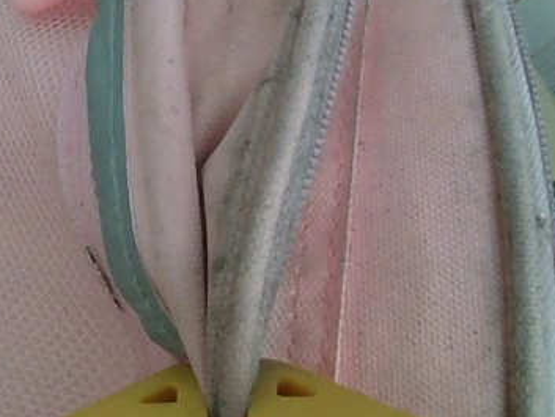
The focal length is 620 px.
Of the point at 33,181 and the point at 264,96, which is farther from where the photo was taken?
the point at 33,181

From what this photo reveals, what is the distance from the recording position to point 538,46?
697 millimetres

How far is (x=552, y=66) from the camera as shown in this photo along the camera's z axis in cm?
69.3

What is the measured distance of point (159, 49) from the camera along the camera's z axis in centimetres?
11.0

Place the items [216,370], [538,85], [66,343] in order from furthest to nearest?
[538,85]
[66,343]
[216,370]

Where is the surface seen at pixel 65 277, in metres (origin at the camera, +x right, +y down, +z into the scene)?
(-0.048, 0.016, 0.137)

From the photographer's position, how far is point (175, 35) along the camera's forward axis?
0.367ft

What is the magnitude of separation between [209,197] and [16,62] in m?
0.097

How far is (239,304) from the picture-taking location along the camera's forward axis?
3.22 inches

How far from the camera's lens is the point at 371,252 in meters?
0.105

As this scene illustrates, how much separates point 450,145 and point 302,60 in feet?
0.102

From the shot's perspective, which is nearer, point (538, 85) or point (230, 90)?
point (230, 90)

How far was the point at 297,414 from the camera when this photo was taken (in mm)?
76

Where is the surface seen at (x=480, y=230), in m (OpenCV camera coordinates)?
(0.032, 0.003, 0.101)

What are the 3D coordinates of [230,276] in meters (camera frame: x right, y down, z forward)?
(-0.007, 0.009, 0.084)

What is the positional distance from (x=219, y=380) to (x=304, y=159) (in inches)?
1.27

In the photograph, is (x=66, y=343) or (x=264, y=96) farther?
(x=66, y=343)

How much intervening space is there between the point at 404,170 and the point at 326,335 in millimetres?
31

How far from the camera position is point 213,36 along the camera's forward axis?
11.4cm

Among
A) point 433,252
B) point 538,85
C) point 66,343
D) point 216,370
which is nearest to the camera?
point 216,370

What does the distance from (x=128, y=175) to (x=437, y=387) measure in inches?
2.31

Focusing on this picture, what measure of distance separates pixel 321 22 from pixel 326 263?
0.128ft

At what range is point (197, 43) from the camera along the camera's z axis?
11.4cm
